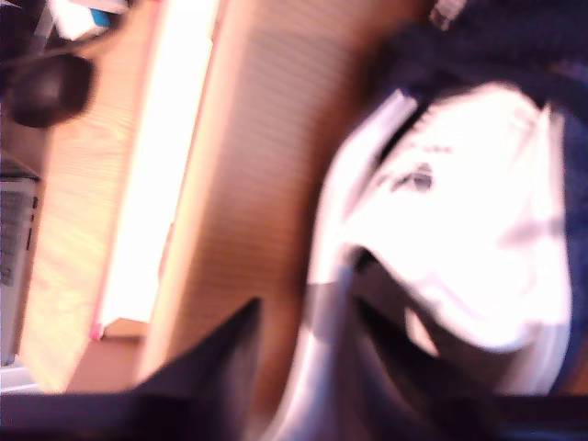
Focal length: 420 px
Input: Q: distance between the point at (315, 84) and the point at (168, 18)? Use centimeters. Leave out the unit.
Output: 21.7
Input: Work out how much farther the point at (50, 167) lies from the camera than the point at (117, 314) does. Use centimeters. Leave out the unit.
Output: 18.9
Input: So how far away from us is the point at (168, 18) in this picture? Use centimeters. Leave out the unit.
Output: 30.2
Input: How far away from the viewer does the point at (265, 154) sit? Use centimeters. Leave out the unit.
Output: 13.3
